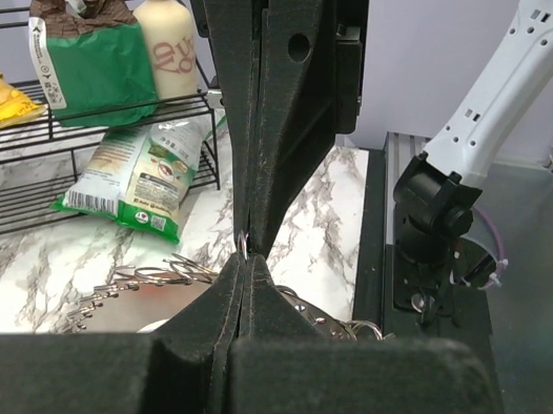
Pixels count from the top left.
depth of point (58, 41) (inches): 17.5
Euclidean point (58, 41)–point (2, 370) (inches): 20.0
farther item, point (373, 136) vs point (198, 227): point (373, 136)
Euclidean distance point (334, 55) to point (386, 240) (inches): 18.2
